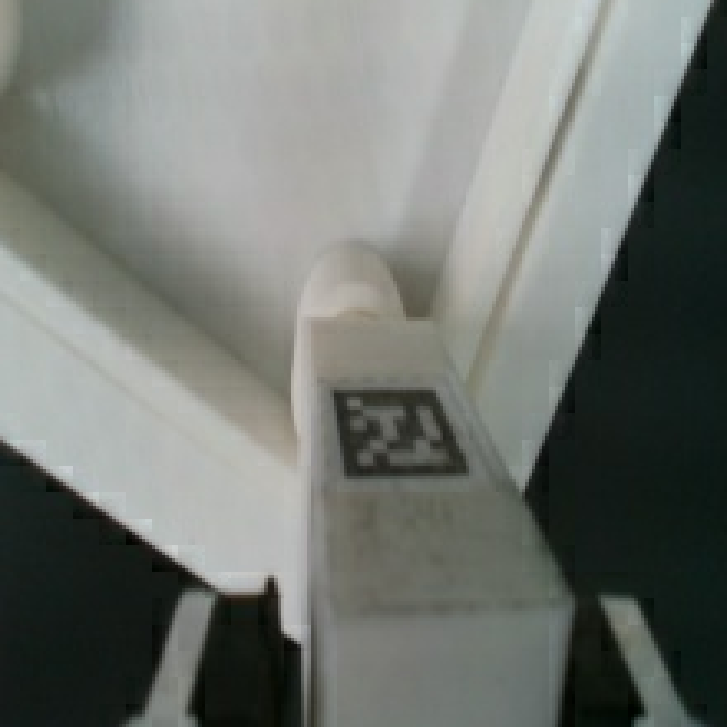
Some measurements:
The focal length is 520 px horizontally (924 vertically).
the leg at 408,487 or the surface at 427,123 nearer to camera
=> The leg at 408,487
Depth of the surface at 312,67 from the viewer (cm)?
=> 14.2 cm
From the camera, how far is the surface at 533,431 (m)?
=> 0.137 m
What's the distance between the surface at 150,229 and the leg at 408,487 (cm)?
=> 10.4 cm
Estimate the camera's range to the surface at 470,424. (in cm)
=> 8.5 cm
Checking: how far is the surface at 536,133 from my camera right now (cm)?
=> 12.3 cm
